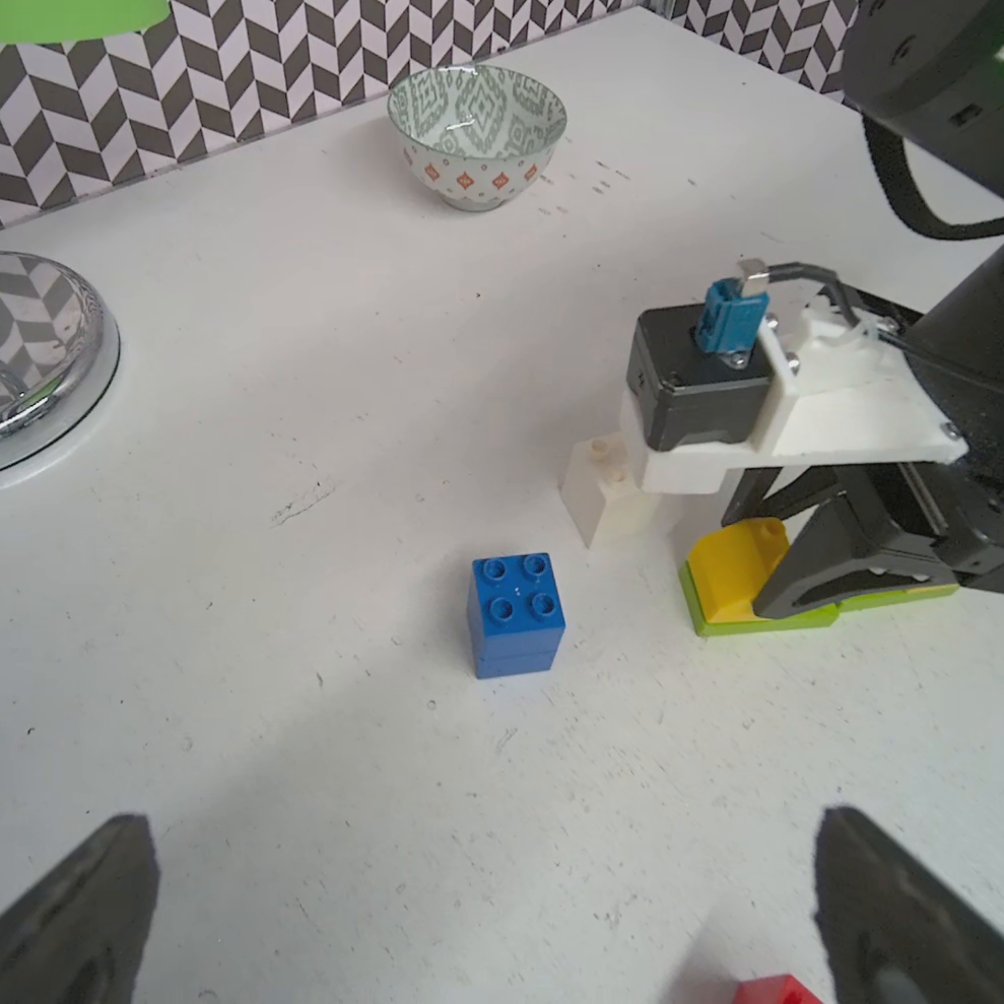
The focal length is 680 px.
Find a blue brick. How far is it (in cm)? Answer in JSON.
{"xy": [516, 620], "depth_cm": 25.6}
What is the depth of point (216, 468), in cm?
32.6
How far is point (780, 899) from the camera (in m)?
0.237
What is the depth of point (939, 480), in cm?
20.1
